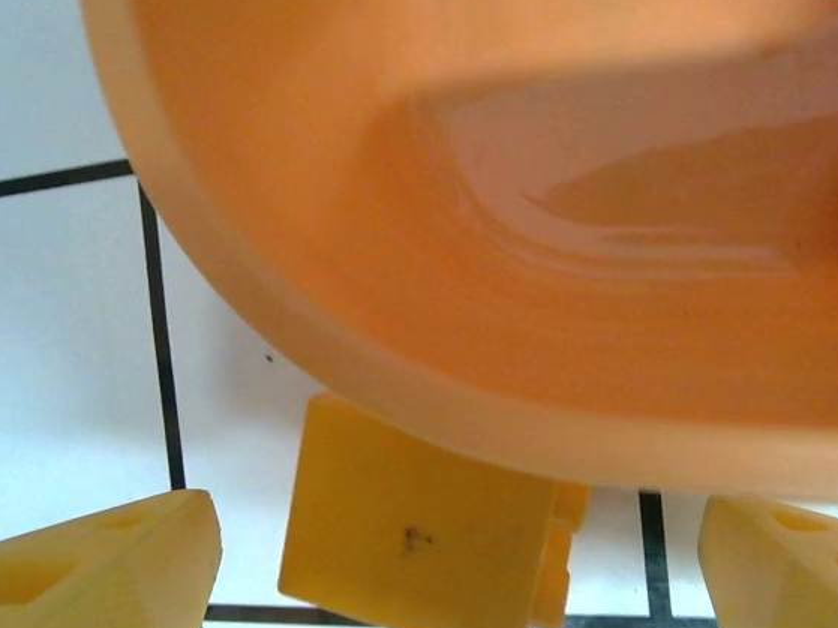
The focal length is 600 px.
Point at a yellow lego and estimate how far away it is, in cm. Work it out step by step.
Position in the image: (420, 541)
Edge pixels: (295, 491), (566, 581)
Size in the image = sqrt((566 - 295)^2 + (581 - 491)^2) = 286 px
Actual size ≈ 4.4 cm
Depth = focal length * actual size / size in the image = 600 * 4.4 / 286 = 9.2 cm
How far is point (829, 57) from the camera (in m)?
0.095
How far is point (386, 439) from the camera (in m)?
0.086
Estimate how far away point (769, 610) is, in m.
0.076
